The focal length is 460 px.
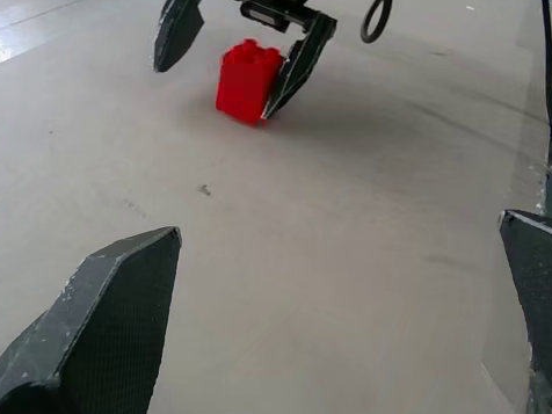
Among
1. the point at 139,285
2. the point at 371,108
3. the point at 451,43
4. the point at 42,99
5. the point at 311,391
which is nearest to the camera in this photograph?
the point at 139,285

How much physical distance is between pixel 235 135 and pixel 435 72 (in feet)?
0.650

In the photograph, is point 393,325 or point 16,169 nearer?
point 393,325

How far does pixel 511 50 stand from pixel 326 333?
0.385 meters

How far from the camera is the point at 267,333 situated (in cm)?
17.5

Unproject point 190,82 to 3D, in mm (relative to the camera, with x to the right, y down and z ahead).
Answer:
(-54, -79, 294)

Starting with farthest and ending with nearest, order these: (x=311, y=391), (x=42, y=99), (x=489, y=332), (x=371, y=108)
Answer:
(x=371, y=108) > (x=42, y=99) > (x=489, y=332) > (x=311, y=391)

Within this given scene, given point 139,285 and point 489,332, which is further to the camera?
point 489,332

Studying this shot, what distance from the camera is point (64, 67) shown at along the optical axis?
0.287 m

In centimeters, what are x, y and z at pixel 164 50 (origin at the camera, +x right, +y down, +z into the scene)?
(-6.8, -9.6, 28.4)

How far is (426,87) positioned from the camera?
347 millimetres

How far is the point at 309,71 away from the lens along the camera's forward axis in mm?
276

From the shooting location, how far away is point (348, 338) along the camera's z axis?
0.586 ft

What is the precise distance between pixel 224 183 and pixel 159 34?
0.375ft

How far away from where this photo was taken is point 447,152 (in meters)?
0.286

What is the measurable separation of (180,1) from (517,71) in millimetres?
298

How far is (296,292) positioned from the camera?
0.627ft

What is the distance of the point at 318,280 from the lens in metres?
0.198

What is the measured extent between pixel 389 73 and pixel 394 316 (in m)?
0.223

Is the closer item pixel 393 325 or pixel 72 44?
pixel 393 325

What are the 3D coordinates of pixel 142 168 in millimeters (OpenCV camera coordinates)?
(-67, -19, 232)

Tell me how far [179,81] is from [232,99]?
43mm

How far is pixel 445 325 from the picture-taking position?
190mm
